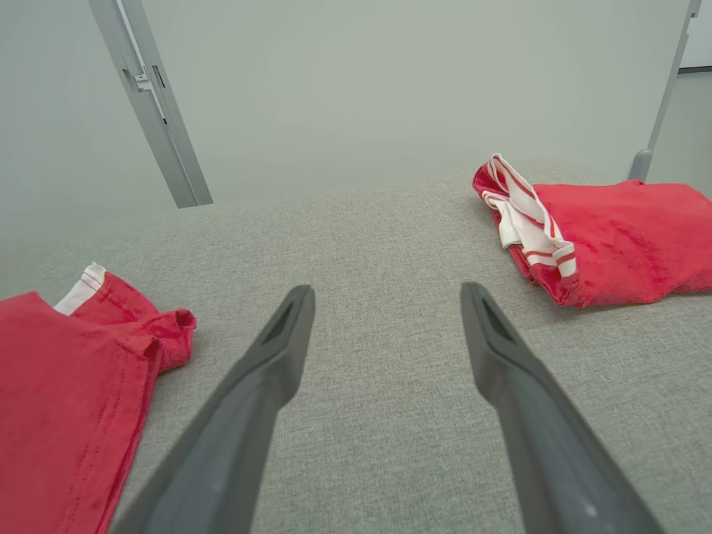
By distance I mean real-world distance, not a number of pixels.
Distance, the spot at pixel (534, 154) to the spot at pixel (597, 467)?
827 mm.

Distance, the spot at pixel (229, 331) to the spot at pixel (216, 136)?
555 mm.

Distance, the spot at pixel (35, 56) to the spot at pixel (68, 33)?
73 mm.

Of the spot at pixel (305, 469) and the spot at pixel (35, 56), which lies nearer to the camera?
The spot at pixel (305, 469).

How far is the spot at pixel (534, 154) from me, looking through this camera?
758 mm.

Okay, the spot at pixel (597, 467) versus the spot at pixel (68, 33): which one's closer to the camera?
The spot at pixel (597, 467).

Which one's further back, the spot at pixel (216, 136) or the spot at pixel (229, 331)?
The spot at pixel (216, 136).

